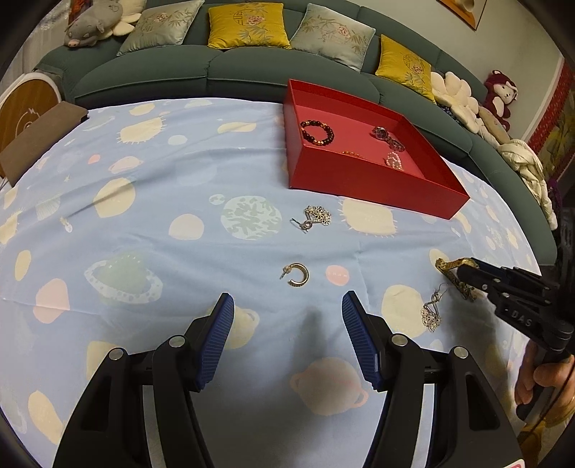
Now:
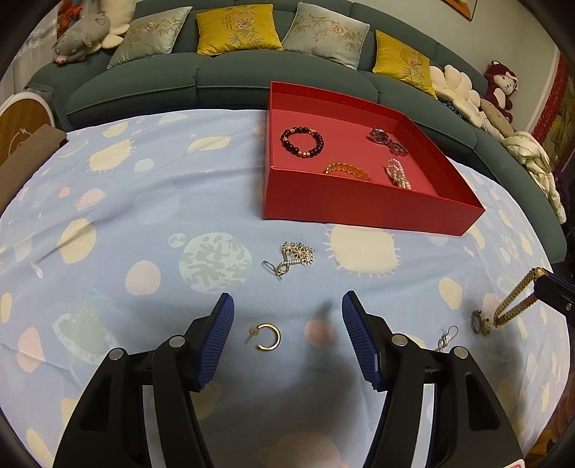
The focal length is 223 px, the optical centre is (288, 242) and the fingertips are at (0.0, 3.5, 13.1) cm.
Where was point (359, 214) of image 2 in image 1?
[365, 192]
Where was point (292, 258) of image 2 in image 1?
[313, 218]
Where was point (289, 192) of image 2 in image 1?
[314, 166]
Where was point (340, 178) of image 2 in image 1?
[354, 158]
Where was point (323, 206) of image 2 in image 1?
[337, 182]
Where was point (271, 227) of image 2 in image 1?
[296, 195]
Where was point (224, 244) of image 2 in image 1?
[258, 205]
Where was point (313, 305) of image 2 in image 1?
[332, 253]
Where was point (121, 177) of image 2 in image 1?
[155, 148]
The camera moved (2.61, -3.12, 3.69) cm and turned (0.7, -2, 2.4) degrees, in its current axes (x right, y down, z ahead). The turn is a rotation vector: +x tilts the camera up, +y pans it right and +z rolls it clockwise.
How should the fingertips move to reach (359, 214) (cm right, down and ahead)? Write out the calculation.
Same point in image 1: (365, 192)
Lens distortion: too large to triangulate
Depth ≈ 17.6 cm
Right of the camera ≈ 5.8 cm
Down from the camera ≈ -2.2 cm
Offset = (right, down, depth) − fingertips = (5.8, -2.2, 17.6) − (0.0, 3.5, 13.1) = (5.8, -5.7, 4.5) cm
Would the fingertips close on that exact spot? no
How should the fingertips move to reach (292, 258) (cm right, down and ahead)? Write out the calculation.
Same point in image 1: (313, 218)
Lens distortion: small
With the camera's turn undone = (313, 218) rotated by (-0.7, 2, -2.4) degrees = (320, 219)
Parallax in y = 219 − 258 = -39 px
Pixels from centre = 219 − 242 = -23 px
Depth = (focal length × move down − pixels from centre × move ahead) ÷ parallax = (223 × (-3.12) − (-23) × 3.69) ÷ (-39) = (-695.76 − (-84.87)) ÷ (-39) = -610.89 ÷ (-39) = 15.7 cm
Right of the camera = (x − centre x) × depth ÷ focal length = (292 − 288) × 15.7 ÷ 223 = 0.3 cm
Down from the camera = (y − centre y) × depth ÷ focal length = (258 − 242) × 15.7 ÷ 223 = 1.1 cm
Offset = (right, down, depth) − fingertips = (0.3, 1.1, 15.7) − (0.0, 3.5, 13.1) = (0.3, -2.4, 2.6) cm
Would the fingertips close on that exact spot? no
